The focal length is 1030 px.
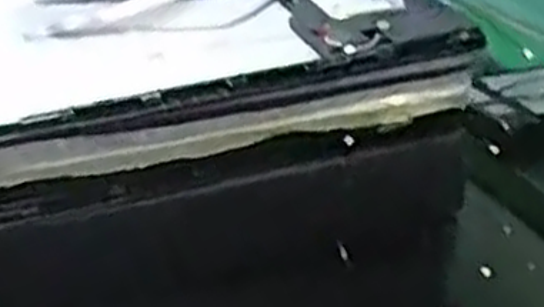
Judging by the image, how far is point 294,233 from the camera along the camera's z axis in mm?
394

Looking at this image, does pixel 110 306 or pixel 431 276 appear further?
pixel 431 276

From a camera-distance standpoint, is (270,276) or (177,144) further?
(270,276)

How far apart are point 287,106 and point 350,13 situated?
6.5 centimetres

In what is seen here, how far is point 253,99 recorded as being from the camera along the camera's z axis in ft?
1.153

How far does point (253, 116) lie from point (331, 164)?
0.037 meters

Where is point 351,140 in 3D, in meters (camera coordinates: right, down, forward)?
(0.028, -0.005, 0.371)

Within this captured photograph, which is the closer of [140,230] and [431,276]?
[140,230]

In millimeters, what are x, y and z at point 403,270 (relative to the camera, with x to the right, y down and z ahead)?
(55, 49, 439)

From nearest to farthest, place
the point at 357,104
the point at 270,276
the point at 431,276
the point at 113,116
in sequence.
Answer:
1. the point at 113,116
2. the point at 357,104
3. the point at 270,276
4. the point at 431,276

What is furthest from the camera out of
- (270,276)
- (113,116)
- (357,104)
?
(270,276)

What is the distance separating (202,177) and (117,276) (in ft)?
0.160

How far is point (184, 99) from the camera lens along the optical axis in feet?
1.120

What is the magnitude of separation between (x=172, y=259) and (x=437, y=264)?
0.128m

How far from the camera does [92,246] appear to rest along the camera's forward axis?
0.347 meters

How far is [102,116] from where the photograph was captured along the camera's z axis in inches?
12.94

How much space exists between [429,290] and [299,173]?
116mm

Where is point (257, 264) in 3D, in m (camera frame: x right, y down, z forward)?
(-0.006, 0.043, 0.400)

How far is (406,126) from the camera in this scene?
378mm

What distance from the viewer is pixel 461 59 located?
383 mm

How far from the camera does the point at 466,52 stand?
1.257 ft

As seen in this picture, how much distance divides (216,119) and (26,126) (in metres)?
0.066

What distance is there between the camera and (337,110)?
36.5 cm
